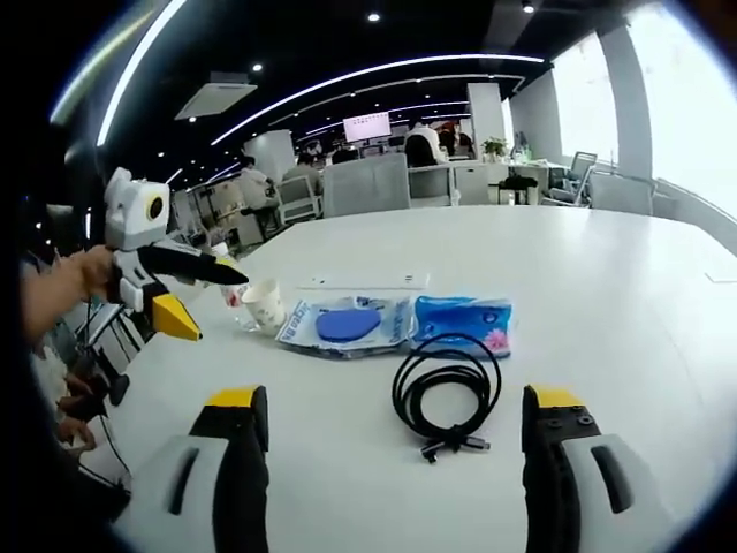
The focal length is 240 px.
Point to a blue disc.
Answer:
[349, 324]

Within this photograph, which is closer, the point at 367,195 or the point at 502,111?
the point at 367,195

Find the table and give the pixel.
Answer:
(645, 289)

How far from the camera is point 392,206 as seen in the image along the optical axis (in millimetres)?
1152

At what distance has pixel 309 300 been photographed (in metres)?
0.505

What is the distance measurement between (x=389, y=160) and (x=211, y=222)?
5.072 meters

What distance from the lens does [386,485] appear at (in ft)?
0.582

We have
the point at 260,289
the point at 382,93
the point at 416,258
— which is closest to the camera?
the point at 260,289

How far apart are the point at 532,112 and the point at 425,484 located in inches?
212.74

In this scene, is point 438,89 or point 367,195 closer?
point 367,195

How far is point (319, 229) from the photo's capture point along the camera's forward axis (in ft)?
3.253

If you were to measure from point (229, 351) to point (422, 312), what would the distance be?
370mm

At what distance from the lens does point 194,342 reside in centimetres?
41.8

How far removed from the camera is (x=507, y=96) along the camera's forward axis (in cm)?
393.7

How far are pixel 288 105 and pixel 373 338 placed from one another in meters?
5.715

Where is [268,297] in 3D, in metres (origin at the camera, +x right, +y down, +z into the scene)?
(-0.210, 0.028, 0.384)

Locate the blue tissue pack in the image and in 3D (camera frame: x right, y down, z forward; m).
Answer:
(463, 323), at (0.100, 0.057, 0.322)

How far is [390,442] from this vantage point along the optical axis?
0.221 metres

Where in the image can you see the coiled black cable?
(448,391)

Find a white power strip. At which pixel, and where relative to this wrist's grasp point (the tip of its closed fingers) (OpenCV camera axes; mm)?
[359,280], offset (-79, -57, 411)

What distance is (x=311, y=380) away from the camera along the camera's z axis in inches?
12.31

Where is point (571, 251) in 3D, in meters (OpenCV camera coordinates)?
(0.468, -0.077, 0.502)

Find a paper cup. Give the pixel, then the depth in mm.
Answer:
(264, 305), 384 mm
